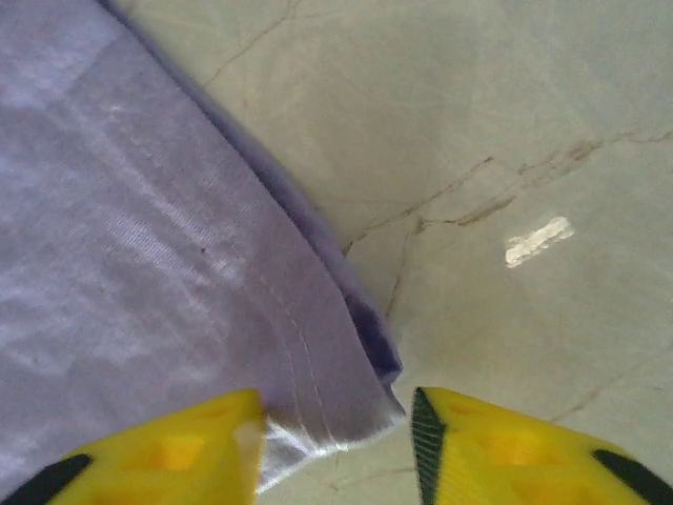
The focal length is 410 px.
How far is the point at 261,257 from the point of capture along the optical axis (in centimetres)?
9.6

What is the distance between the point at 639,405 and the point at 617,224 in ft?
0.155

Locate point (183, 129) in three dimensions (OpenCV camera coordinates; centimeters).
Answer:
(-3.1, -2.6, 8.7)

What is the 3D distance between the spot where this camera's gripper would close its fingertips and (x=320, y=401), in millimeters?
5

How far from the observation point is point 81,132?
90 millimetres

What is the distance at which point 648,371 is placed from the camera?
3.69 inches

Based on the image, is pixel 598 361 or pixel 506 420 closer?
pixel 506 420

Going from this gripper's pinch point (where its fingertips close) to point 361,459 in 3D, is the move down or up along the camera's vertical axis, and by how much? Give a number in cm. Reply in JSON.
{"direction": "down", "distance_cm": 2.2}

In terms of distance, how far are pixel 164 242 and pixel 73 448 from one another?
0.079 m

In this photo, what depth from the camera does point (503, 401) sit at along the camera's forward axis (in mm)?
102

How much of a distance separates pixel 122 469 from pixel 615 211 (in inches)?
3.90

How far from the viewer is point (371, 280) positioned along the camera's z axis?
0.095m

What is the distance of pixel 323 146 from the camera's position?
8.5 centimetres

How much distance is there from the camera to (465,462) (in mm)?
61

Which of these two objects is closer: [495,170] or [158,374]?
[495,170]

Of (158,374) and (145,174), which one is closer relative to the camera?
(145,174)

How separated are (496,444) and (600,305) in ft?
0.135

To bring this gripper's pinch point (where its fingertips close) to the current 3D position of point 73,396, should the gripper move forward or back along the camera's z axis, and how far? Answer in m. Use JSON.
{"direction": "forward", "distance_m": 0.027}

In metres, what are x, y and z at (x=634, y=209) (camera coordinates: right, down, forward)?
(0.060, -0.009, 0.081)

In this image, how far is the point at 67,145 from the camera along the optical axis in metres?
0.092

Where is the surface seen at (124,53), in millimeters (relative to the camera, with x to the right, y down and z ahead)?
(-42, -41, 83)

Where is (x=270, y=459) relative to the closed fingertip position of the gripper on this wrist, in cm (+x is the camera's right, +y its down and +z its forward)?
(-1.7, 1.9, 1.5)

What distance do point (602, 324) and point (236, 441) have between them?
0.266 feet

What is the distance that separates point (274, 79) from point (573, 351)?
0.292 feet

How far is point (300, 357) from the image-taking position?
0.097 m
